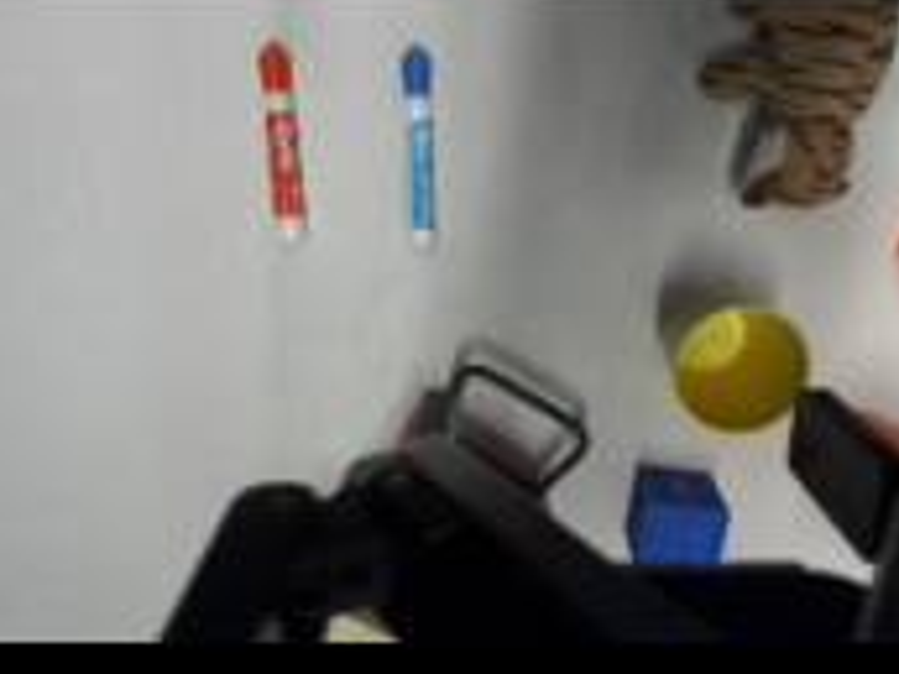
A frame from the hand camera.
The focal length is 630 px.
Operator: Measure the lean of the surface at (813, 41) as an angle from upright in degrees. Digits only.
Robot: 52
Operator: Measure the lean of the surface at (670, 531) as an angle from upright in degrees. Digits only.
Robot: 87
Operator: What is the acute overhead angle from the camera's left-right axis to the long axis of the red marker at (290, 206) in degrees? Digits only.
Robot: 88
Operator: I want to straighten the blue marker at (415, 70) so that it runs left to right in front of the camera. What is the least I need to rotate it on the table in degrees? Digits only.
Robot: 88
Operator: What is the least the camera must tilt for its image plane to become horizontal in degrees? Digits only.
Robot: 17
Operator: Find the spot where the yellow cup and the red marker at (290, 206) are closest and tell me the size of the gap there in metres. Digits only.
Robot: 0.245
